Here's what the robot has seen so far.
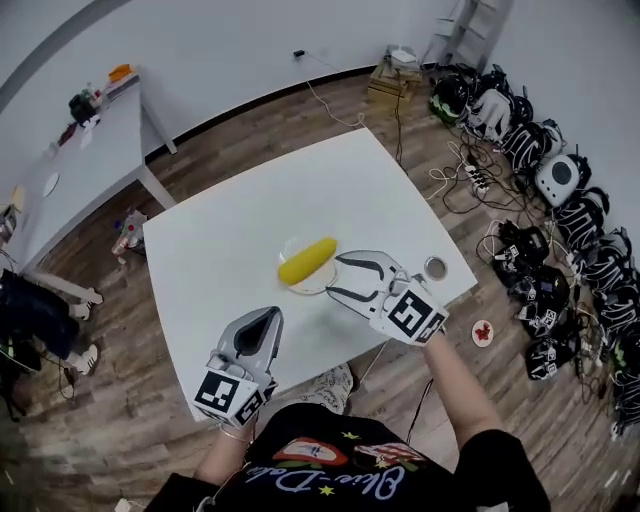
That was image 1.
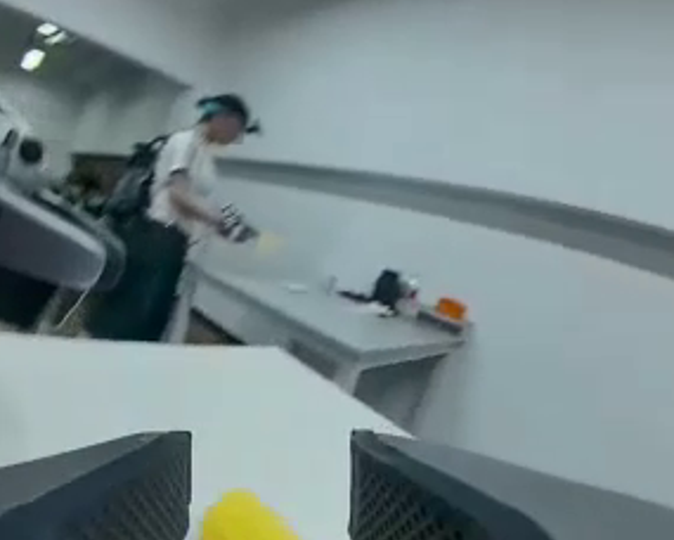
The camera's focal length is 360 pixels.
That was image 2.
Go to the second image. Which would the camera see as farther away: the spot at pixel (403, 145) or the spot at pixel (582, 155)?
spot at pixel (403, 145)
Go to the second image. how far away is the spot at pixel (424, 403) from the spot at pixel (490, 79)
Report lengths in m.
1.79
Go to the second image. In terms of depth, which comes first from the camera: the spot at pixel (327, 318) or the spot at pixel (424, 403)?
spot at pixel (327, 318)
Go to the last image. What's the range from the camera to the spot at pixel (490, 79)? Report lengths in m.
1.80
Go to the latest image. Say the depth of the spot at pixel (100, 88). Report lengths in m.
3.77
